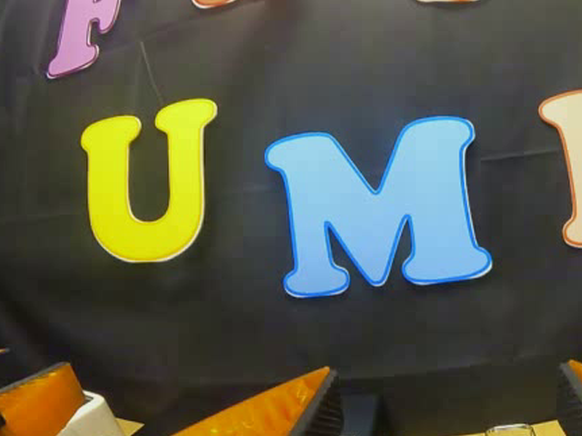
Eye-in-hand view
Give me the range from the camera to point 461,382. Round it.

64 centimetres

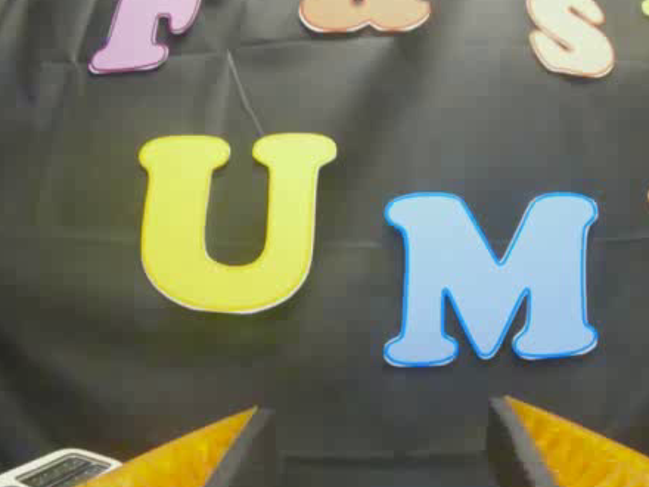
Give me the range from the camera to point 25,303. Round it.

79 centimetres

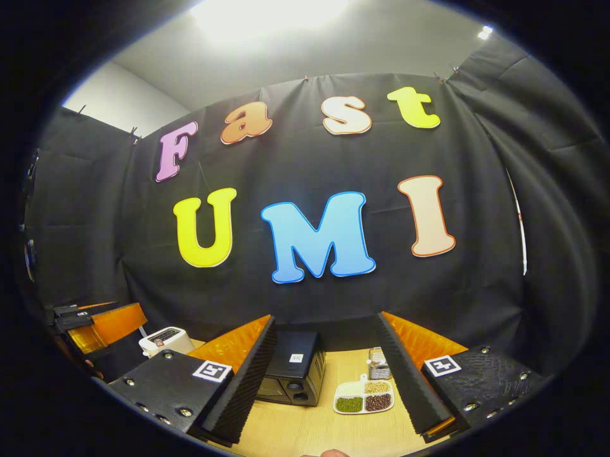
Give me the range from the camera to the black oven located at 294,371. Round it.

33 centimetres

